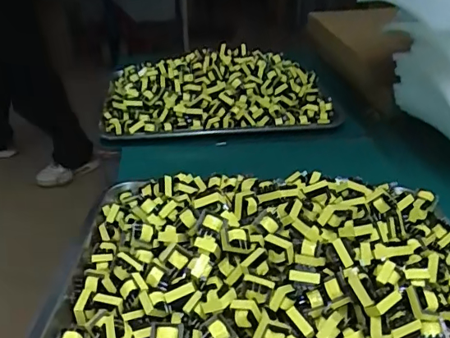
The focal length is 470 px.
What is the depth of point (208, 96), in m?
0.745
